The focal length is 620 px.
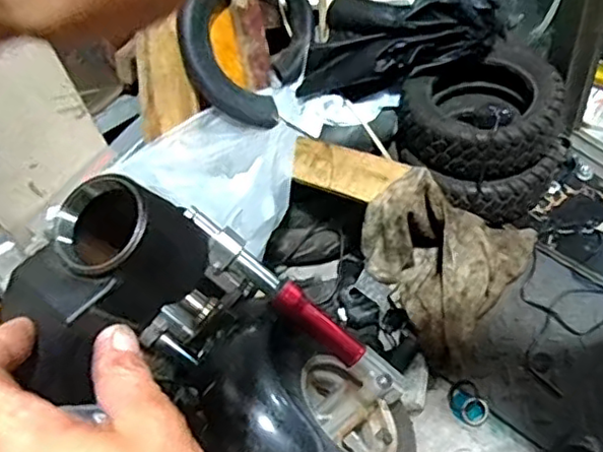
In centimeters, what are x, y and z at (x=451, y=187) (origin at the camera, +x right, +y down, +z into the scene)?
(24.0, -6.0, 97.7)

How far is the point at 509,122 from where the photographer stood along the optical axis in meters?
0.90

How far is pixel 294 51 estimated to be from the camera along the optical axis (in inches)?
42.56

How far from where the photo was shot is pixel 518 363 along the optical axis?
2.895 feet

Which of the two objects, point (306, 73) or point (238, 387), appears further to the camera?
point (306, 73)

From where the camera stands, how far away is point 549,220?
3.285 ft

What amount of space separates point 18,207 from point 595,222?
90.1cm

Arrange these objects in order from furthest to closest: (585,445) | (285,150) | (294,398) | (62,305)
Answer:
(285,150)
(585,445)
(294,398)
(62,305)

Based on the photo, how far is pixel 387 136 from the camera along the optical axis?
1066mm

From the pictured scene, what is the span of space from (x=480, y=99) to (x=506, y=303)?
1.175ft

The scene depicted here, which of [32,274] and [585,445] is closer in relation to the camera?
[32,274]

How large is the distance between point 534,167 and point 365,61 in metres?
0.31

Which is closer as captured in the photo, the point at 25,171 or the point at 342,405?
the point at 342,405

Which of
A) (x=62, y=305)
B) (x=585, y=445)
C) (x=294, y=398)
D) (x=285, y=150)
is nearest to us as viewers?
(x=62, y=305)

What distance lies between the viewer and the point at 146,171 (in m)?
0.91

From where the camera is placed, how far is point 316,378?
0.83m

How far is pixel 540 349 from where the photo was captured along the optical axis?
0.88 metres

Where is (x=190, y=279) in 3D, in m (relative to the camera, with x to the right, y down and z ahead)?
(-0.058, 0.031, 0.350)

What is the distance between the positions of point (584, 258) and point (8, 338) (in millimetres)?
880

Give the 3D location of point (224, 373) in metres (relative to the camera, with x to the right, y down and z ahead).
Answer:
(-0.085, 0.172, 0.725)

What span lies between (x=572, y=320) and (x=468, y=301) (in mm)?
164

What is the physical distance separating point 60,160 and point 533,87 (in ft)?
2.46

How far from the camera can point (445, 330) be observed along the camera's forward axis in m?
0.91
